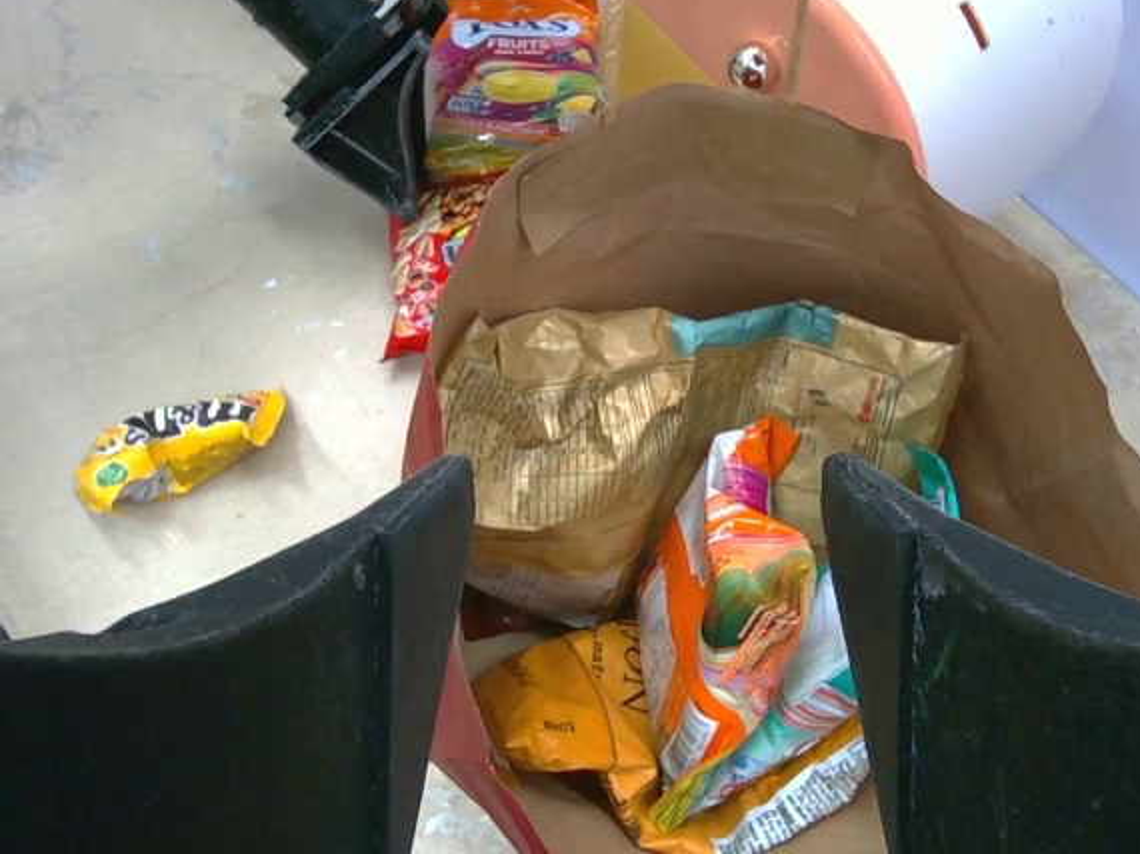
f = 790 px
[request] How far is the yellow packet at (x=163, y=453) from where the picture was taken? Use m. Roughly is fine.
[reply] Estimated at 0.44 m.
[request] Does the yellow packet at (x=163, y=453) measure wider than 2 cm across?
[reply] yes
